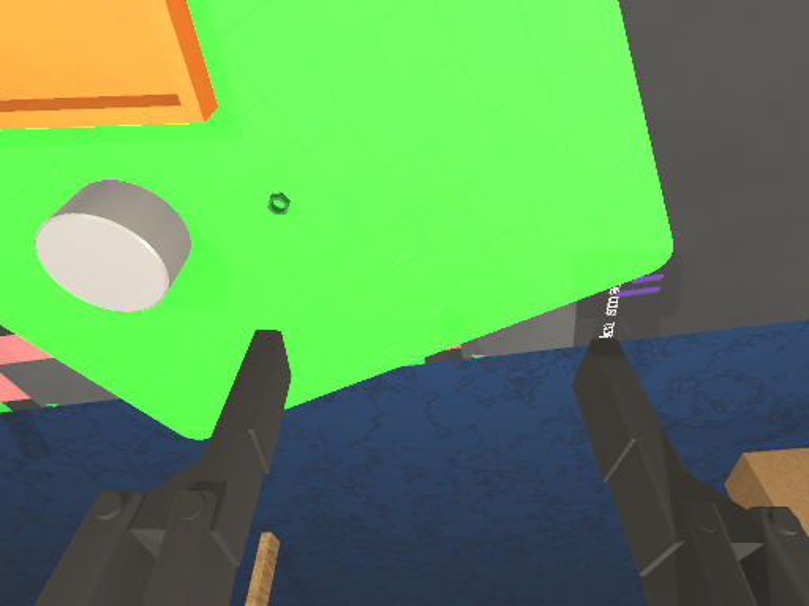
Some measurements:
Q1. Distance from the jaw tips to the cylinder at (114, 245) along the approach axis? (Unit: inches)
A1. ~3.3 in

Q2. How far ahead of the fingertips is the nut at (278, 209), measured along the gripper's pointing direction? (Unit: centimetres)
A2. ~11.6 cm

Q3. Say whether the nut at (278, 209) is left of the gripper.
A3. Yes

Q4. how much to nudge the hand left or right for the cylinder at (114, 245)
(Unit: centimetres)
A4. Left: 14.0 cm

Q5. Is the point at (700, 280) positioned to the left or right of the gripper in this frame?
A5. Right

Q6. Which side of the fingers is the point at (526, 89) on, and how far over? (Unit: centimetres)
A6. Right: 4.2 cm

